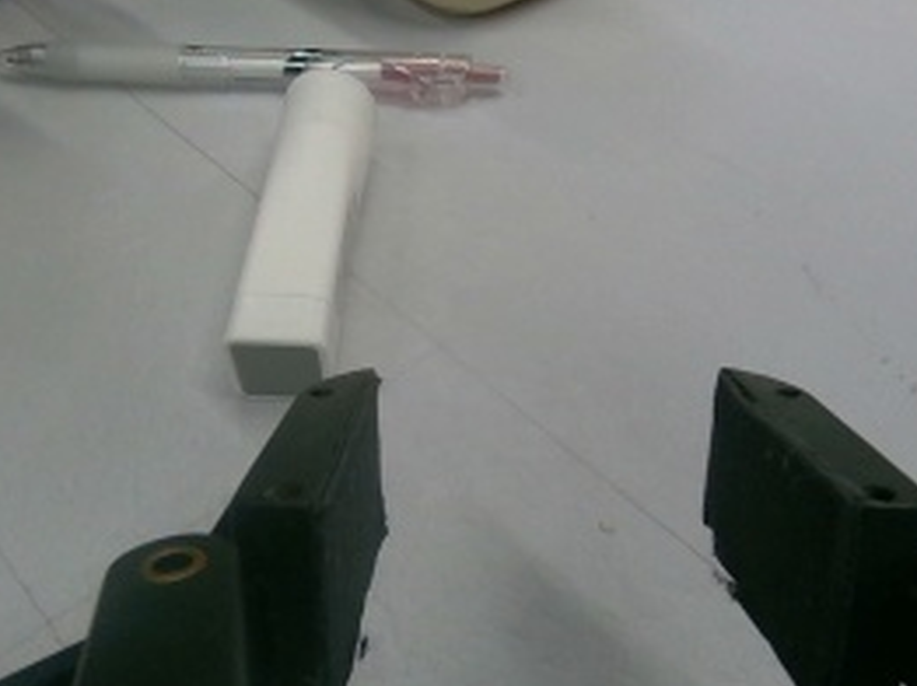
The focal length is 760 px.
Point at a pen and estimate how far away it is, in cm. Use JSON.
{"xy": [425, 78], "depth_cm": 23.0}
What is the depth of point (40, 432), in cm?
15.1
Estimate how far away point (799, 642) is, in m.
0.079
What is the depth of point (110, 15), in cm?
25.0
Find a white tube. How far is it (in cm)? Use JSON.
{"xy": [281, 327], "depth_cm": 14.5}
